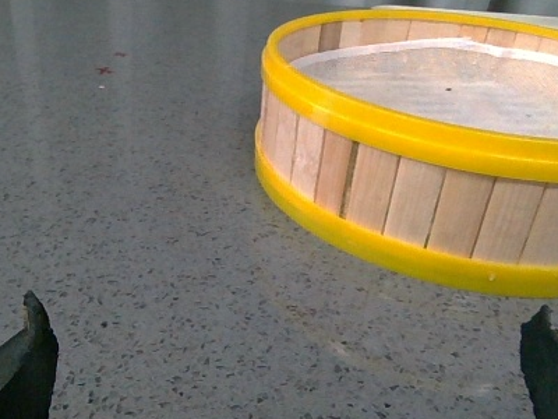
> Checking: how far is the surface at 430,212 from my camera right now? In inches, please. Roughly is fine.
9
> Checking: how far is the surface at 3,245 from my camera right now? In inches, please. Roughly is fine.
9
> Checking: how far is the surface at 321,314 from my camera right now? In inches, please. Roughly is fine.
8
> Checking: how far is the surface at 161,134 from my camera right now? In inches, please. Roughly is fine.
14
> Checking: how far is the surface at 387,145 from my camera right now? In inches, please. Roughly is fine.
9
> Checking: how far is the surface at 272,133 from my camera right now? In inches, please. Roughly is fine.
11
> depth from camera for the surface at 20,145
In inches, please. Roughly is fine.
12
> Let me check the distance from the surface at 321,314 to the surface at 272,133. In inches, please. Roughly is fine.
4
